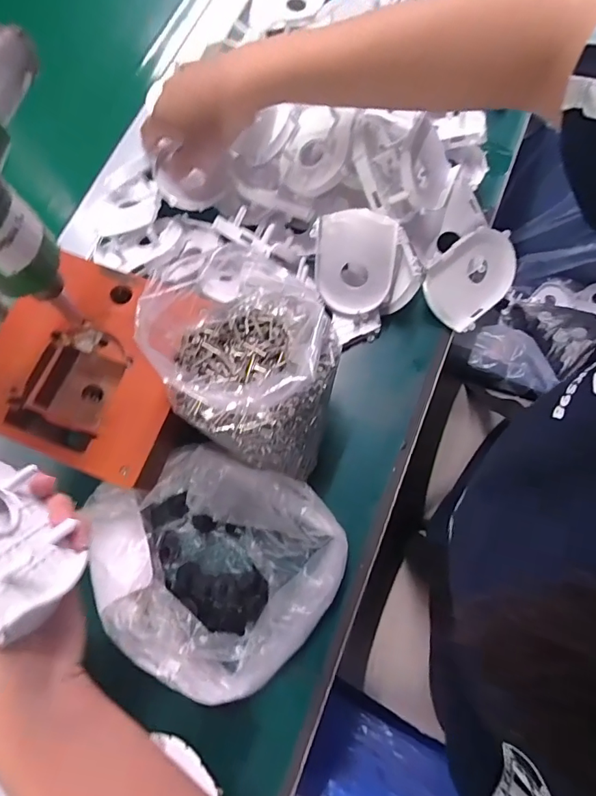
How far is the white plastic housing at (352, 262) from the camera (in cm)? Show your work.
Edge pixels: (356, 208), (356, 316)
Real size ~ 9.3 cm
Apparent size = 316 - 208 = 108 px
Focal length ~ 460 px
Distance = focal length * real size / apparent size = 460 * 9.3 / 108 = 39.6 cm
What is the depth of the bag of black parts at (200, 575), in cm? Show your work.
Edge pixels: (88, 565), (346, 565)
Real size ~ 19.0 cm
Apparent size = 346 - 88 = 258 px
Distance = focal length * real size / apparent size = 460 * 19.0 / 258 = 33.9 cm
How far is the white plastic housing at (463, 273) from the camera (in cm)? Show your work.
Edge pixels: (431, 312), (511, 241)
Real size ~ 9.5 cm
Apparent size = sqrt((511 - 431)**2 + (312 - 241)**2) = 107 px
Distance = focal length * real size / apparent size = 460 * 9.5 / 107 = 40.8 cm
